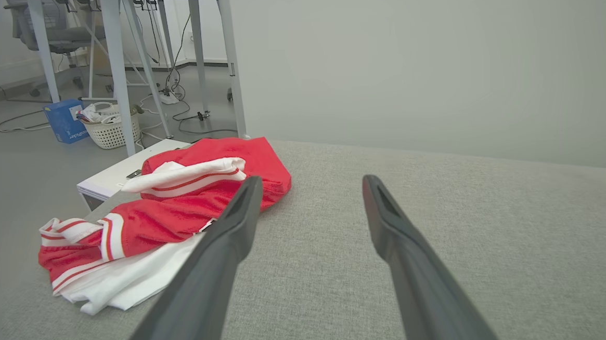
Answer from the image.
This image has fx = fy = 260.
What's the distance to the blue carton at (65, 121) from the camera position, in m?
1.244 m

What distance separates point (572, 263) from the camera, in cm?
23.6 cm

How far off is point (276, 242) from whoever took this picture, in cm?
26.7 cm

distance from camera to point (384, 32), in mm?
551 mm

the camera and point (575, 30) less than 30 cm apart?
no

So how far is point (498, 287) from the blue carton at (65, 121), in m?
1.761 m

